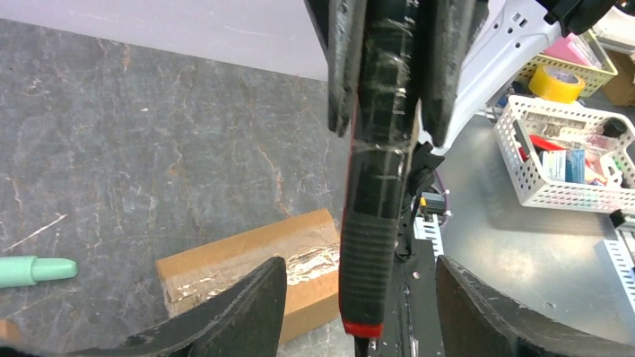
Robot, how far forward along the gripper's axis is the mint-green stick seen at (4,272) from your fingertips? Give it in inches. 5.0 in
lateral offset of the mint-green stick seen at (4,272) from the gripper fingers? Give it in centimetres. left by 36.5 cm
